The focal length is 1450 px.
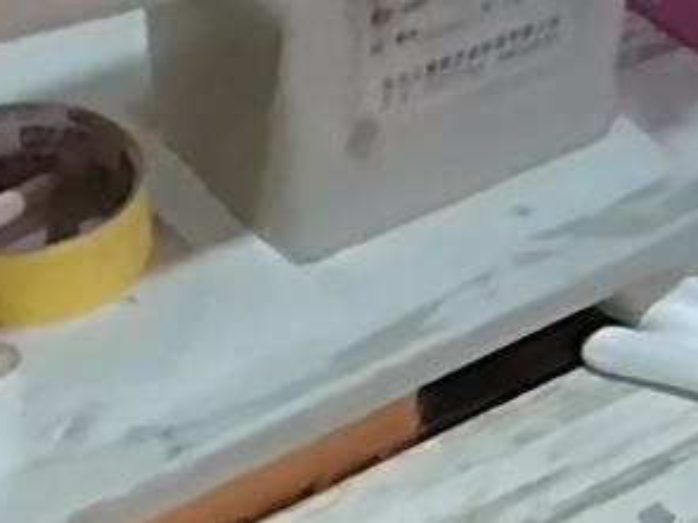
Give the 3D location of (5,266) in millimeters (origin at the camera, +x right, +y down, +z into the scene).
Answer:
(-113, 2, 481)

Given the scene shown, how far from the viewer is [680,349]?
0.52 metres

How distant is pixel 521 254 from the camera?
1.638 feet

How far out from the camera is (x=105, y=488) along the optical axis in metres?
0.42

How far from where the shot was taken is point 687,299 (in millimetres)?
537

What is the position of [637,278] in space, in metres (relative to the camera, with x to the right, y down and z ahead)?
(0.101, 0.006, 0.506)

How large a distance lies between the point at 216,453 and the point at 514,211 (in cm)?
15.1

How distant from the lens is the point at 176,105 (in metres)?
0.54

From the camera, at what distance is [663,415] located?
51.8cm

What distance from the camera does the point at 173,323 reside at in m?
0.47

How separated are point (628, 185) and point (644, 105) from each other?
0.15 metres

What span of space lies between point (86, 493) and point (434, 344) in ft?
0.40

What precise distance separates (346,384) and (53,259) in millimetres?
108

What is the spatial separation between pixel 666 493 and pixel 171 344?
0.576ft

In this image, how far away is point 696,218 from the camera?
0.52m

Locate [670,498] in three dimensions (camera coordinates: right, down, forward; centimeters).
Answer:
(11.0, 8.1, 48.9)

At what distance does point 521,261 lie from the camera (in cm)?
49.7

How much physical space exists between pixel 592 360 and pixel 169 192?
169 mm
